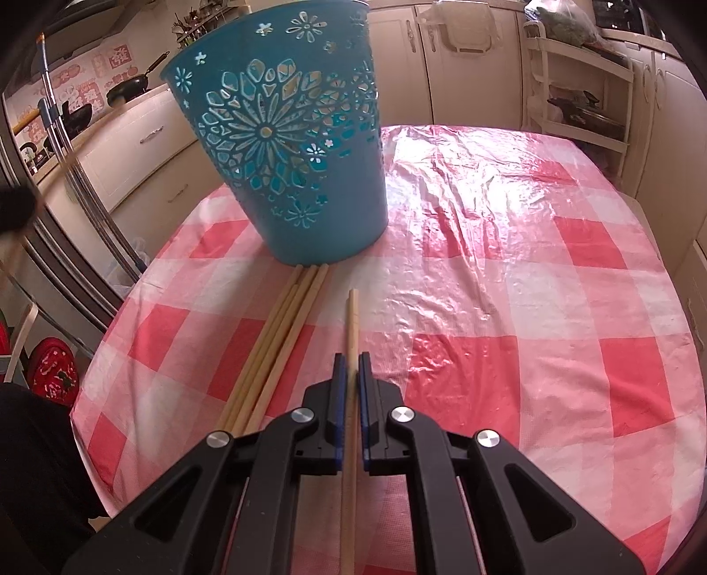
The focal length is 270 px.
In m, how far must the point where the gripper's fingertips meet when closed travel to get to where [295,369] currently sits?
0.032

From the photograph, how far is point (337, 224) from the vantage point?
0.526ft

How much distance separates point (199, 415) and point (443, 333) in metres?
0.142

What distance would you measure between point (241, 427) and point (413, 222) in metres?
0.175

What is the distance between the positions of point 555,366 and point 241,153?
7.36 inches

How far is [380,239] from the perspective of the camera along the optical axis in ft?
0.618

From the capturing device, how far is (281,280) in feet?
0.603

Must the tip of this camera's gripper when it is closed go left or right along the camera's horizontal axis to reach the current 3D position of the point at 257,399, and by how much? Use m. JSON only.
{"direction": "left", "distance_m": 0.051}

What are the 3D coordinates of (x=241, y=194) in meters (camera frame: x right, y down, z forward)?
(-0.066, -0.060, 0.143)

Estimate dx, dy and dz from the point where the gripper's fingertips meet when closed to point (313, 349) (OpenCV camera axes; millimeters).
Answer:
(-23, -8, 13)

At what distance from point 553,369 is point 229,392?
0.558ft

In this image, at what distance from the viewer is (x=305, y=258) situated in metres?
0.179

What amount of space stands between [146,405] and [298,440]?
0.469 ft

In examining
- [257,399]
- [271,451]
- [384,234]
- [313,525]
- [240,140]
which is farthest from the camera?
[384,234]

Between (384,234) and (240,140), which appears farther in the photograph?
(384,234)

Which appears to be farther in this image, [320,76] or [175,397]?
[175,397]

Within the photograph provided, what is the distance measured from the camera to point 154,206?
920mm

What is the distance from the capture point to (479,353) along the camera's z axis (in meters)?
0.120

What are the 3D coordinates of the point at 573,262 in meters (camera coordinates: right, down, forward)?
(0.147, -0.022, 0.136)

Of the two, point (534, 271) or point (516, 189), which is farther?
point (516, 189)

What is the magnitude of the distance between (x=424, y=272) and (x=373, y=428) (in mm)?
107

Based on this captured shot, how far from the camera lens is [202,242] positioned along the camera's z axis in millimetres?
244

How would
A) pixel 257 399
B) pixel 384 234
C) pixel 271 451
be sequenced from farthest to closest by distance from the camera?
pixel 384 234, pixel 257 399, pixel 271 451

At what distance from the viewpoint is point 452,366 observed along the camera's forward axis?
11.9 centimetres

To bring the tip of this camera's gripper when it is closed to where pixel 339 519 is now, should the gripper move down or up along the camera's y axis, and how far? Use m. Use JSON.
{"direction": "down", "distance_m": 0.056}

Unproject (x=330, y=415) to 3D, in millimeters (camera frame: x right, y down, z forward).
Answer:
(-7, 37, 79)

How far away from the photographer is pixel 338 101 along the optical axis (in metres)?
0.105
